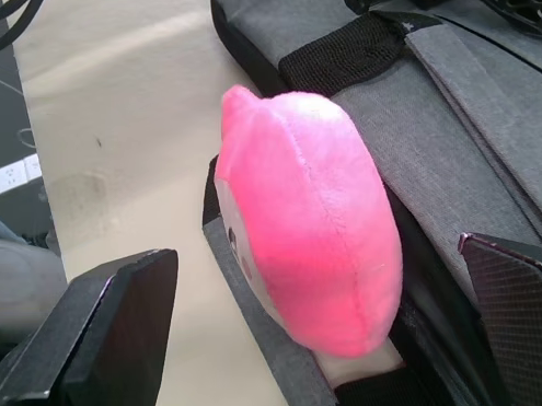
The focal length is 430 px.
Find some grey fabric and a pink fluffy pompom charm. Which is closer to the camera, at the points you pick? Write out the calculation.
Grey fabric: pixel (306, 390), depth ≈ 17.0 cm
Pink fluffy pompom charm: pixel (309, 219), depth ≈ 10.7 cm
Compare the depths: 10.7 < 17.0
Closer: pink fluffy pompom charm
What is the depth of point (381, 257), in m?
0.116
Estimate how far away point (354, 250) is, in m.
0.109
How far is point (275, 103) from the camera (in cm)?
12.1
